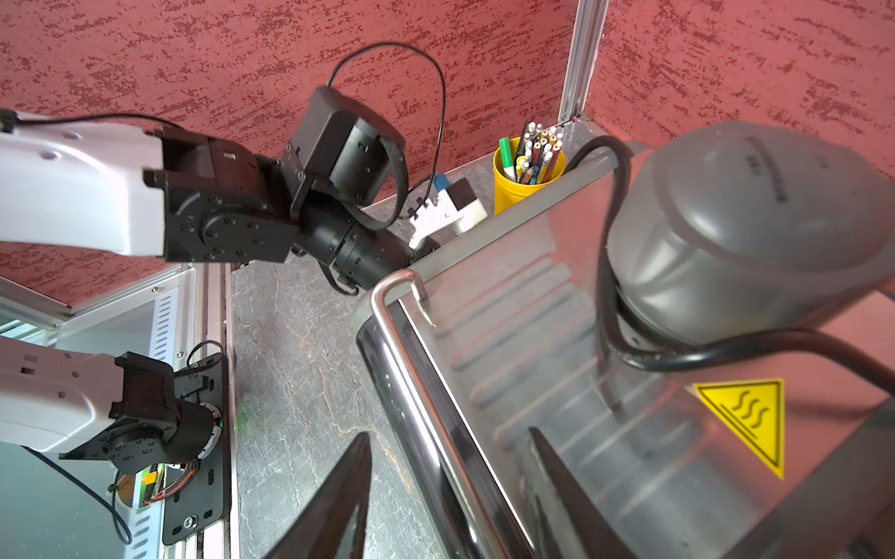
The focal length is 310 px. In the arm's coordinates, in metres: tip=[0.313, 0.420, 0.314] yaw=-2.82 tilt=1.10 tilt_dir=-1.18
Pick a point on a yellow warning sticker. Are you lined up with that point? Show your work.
Yellow warning sticker: at (744, 402)
Spot straight below the gripper: (452, 464)
Gap right in the image: about 0.106 m
Gap up in the image: about 0.017 m
Image right, in the arm's axes = (cos(yaw), sin(yaw)) = (cos(-2.82), sin(-2.82)) = (-0.949, -0.316)
Image up, in the arm's axes = (-sin(yaw), cos(yaw)) = (0.316, -0.949)
Move = gap right * image right + gap up * image up = 0.106 * (-0.949, -0.316) + 0.017 * (0.316, -0.949) = (-0.095, -0.050) m
Target = tip + move = (0.313, 0.420) + (-0.095, -0.050) = (0.218, 0.370) m
Distance to move = sqrt((-0.095)^2 + (-0.050)^2) = 0.107 m
Lined up (within 0.02 m)? 0.107 >= 0.02, so no
